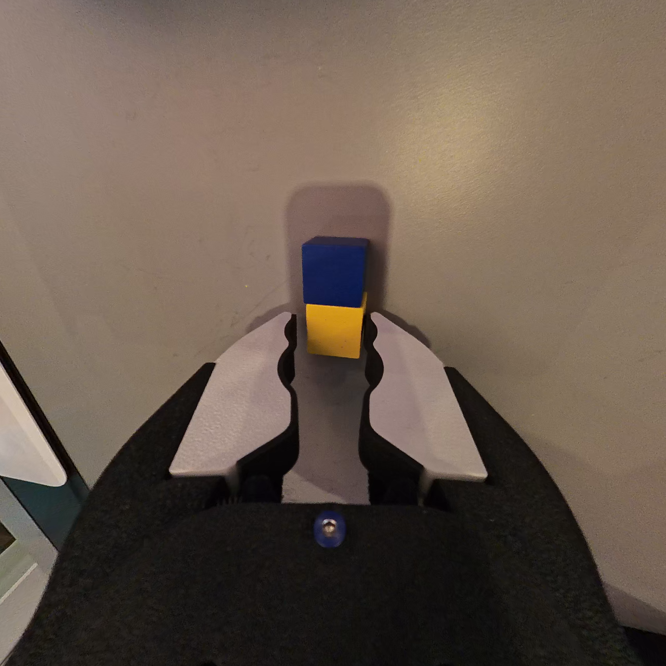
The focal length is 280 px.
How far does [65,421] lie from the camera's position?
0.767 feet

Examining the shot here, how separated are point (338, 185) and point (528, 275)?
3.69 inches

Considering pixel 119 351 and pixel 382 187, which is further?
pixel 119 351

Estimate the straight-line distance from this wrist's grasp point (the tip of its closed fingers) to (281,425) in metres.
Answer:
0.08

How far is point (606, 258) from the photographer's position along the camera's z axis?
11.7 centimetres

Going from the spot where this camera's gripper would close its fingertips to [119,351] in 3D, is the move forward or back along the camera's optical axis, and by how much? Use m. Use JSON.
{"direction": "forward", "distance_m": 0.044}

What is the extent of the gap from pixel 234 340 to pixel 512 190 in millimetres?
155

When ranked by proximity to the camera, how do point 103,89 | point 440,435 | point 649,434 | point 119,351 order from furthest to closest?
point 119,351 > point 649,434 > point 103,89 > point 440,435

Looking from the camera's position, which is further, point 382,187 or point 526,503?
point 382,187

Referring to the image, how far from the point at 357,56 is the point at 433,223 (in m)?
0.07

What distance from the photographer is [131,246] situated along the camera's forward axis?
15.2 centimetres

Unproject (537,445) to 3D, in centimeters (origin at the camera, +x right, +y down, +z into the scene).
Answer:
(11.9, 6.6, 16.3)

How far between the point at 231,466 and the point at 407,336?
75 mm

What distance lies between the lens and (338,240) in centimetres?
12.1

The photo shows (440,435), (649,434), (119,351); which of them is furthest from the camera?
(119,351)

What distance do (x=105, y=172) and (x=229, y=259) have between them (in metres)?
0.07

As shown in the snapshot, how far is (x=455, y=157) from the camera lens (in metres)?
0.11

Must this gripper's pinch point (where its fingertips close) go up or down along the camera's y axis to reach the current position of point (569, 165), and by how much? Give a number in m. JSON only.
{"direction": "up", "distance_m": 0.056}

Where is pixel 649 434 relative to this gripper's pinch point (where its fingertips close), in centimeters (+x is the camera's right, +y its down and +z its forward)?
(16.8, 6.1, 0.3)

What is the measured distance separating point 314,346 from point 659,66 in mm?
154

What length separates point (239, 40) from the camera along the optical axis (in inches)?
4.20

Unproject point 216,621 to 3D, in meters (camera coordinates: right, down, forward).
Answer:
(-0.016, 0.041, 0.039)

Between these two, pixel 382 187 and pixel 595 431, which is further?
pixel 595 431

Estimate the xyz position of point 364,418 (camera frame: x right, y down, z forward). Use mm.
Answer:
(8, 23, 75)

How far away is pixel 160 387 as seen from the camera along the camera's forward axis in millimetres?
197

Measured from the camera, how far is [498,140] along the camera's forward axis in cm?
10.6

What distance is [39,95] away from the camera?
0.13 metres
